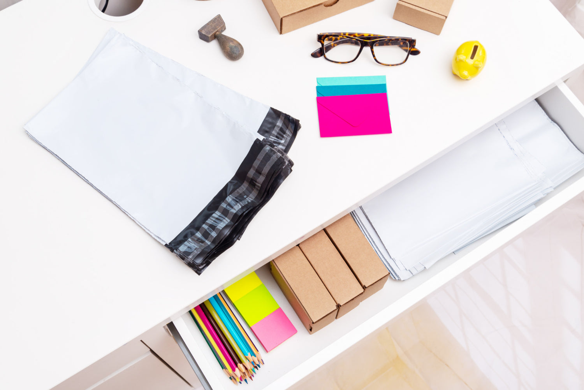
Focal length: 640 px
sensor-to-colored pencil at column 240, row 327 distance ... 35 in.
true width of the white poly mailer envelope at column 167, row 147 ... 8 in.
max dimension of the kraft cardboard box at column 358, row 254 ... 4 in.
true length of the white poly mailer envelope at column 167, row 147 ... 12 in.
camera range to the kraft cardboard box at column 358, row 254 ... 34 in.
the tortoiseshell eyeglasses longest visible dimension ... 6 in.
